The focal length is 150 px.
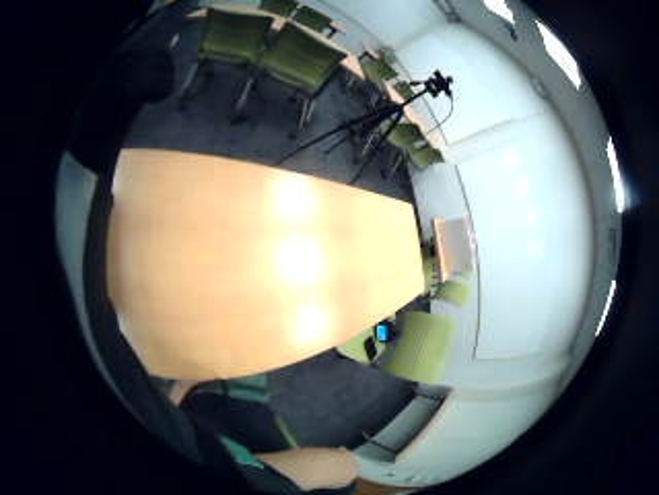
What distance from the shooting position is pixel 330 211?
17.14 inches

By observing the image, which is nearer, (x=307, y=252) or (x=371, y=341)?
(x=307, y=252)

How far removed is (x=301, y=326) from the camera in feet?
1.071

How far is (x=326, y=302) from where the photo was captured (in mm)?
379

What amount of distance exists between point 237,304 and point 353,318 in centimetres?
31.6

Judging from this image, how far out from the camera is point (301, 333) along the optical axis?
0.323 m

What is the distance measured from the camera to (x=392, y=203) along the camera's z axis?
65.6 cm

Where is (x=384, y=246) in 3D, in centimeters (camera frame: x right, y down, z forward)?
(18.5, 3.1, 56.6)

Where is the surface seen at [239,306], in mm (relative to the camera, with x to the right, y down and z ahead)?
(-182, 131, 254)

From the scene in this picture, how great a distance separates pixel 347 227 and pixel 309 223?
0.125 meters

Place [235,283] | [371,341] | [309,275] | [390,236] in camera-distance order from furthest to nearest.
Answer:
[371,341] → [390,236] → [309,275] → [235,283]

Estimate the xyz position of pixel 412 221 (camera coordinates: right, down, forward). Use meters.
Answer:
(0.410, -0.087, 0.758)

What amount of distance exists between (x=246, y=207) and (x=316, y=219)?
17.5 centimetres

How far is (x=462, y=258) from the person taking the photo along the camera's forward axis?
0.954 m

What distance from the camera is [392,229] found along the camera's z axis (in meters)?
0.620

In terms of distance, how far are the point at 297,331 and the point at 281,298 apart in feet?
0.297

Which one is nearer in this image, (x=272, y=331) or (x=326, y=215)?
(x=272, y=331)

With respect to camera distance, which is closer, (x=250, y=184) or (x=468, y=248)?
(x=250, y=184)

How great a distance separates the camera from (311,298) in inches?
14.09

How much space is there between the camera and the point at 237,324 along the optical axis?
0.244 meters

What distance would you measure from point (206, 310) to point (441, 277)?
131.6 cm

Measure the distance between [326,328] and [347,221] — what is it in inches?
12.15

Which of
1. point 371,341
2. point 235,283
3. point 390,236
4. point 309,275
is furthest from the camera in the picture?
point 371,341
